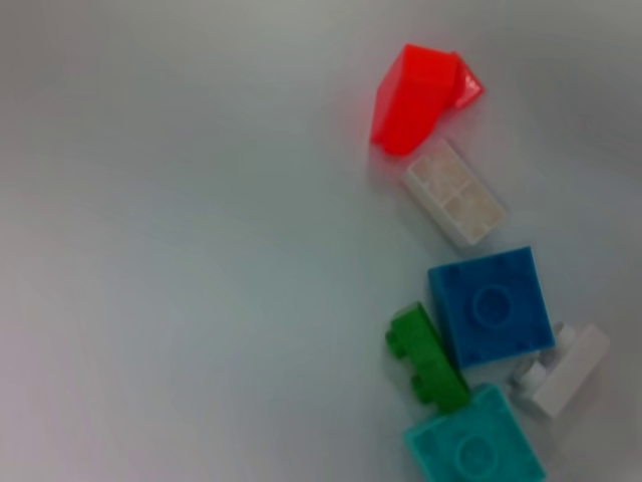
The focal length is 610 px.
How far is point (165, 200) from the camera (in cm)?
18.4
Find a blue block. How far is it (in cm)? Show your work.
Position in the image: (492, 304)
Endpoints: (439, 320), (542, 295)
Span in pixels = sqrt((542 - 439)**2 + (320 - 295)**2) = 106 px
True span ~ 3.3 cm
Depth = focal length * true span / span in pixels = 610 * 3.3 / 106 = 19.0 cm
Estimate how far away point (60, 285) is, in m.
0.175
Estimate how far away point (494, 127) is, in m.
0.206
